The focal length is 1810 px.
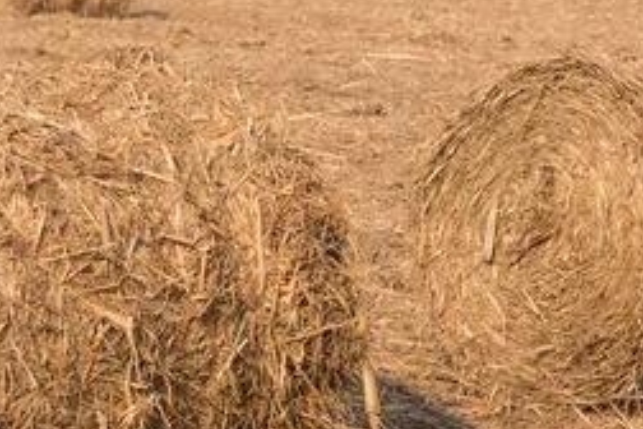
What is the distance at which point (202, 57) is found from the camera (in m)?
15.4

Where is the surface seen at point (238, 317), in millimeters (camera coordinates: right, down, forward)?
(-252, 313, 5482)

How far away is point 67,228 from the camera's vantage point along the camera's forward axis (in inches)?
205

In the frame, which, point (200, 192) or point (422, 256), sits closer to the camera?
point (200, 192)

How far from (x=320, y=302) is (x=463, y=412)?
1.50m

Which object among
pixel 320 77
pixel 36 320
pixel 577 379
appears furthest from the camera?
pixel 320 77

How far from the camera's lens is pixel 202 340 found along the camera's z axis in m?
5.40

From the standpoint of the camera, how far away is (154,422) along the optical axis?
5.32 metres

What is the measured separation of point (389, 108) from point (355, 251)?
24.9 feet

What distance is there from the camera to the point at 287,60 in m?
15.7

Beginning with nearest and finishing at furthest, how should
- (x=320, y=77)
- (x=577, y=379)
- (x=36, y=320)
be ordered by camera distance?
(x=36, y=320), (x=577, y=379), (x=320, y=77)

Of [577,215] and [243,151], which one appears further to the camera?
[577,215]

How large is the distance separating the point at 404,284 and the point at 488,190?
1.27m

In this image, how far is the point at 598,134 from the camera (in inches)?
280

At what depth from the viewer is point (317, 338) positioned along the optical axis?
565 cm

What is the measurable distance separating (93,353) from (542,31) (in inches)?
544

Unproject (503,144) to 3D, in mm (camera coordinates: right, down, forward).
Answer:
(746, -288, 7445)

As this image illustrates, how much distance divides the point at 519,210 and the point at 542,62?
1.99 feet

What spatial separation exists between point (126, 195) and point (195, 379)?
0.59 metres

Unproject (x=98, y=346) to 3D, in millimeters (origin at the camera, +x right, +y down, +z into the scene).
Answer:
(-638, 376, 5148)

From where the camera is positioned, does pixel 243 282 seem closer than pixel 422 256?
Yes

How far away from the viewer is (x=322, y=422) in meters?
5.77

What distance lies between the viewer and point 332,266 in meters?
5.74
